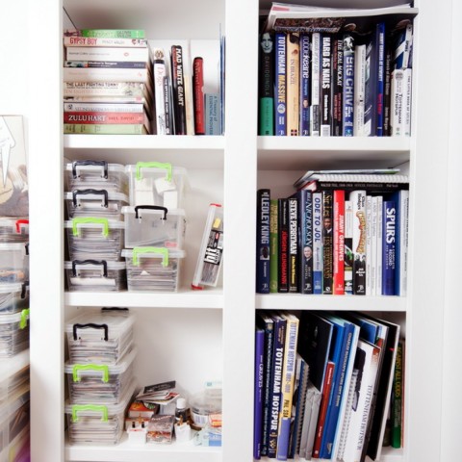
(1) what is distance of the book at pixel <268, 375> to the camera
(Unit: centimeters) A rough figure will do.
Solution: 85 cm.
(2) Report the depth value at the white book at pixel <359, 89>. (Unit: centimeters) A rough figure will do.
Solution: 86 cm.
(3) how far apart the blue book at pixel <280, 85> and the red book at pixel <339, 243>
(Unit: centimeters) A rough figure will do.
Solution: 37 cm.
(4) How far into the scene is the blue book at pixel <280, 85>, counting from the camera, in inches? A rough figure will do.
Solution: 34 in.
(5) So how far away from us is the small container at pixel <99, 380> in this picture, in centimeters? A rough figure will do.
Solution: 89 cm.
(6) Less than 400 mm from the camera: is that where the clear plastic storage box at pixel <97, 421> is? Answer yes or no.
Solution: No.
